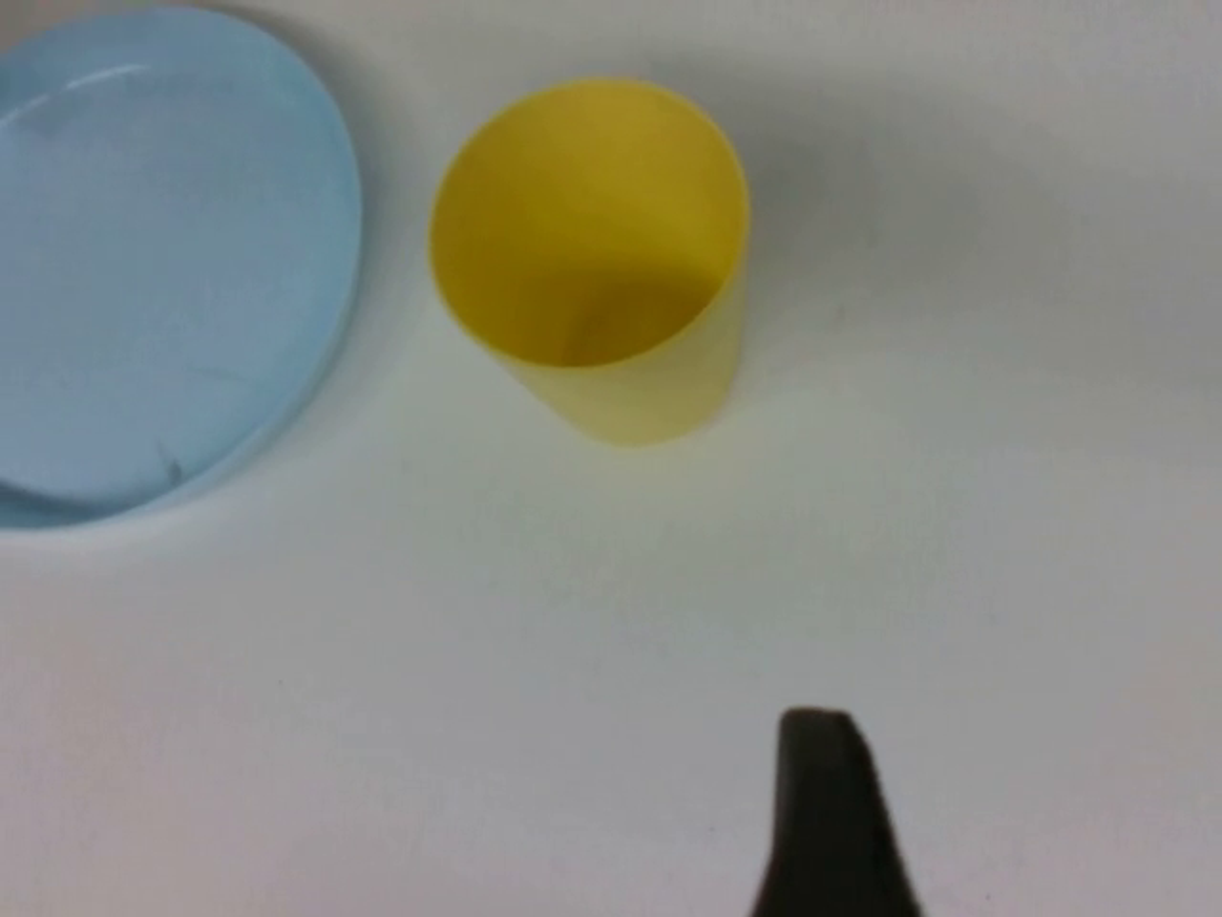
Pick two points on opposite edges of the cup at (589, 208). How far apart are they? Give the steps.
Real size ≈ 9.5 cm
Opposite edges: (589, 81), (589, 434)
Size in pixels = 434 - 81 = 353 px
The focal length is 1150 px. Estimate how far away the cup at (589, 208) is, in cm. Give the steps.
Depth = focal length * real size / size in pixels = 1150 * 9.5 / 353 = 30.9 cm
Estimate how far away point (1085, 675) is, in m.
0.30
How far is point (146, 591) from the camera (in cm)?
36.4
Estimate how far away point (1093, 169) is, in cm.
34.3
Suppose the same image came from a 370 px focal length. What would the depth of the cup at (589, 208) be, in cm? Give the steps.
Depth = focal length * real size / size in pixels = 370 * 9.5 / 353 = 10.0 cm
